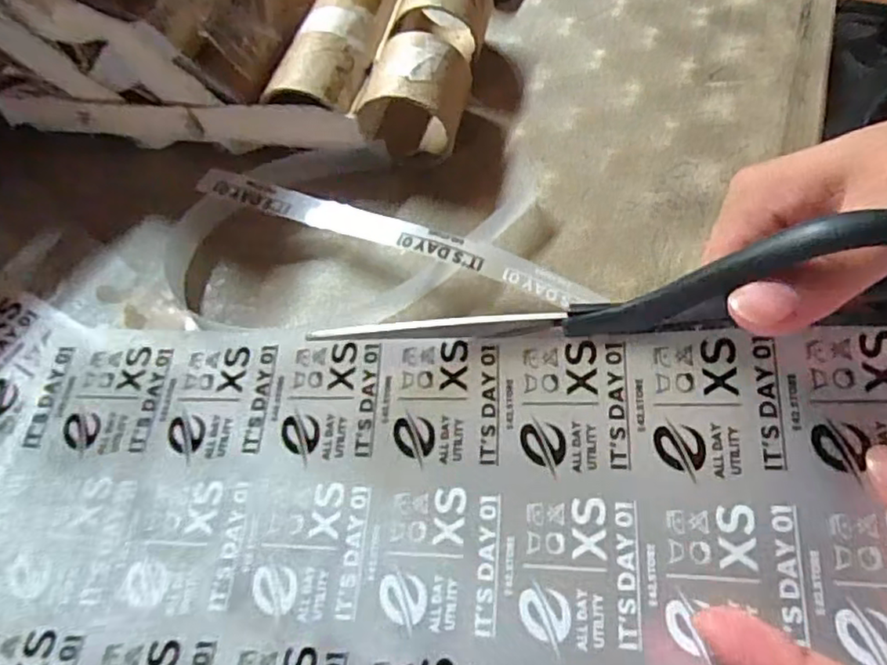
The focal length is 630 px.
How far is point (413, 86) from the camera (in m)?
0.263
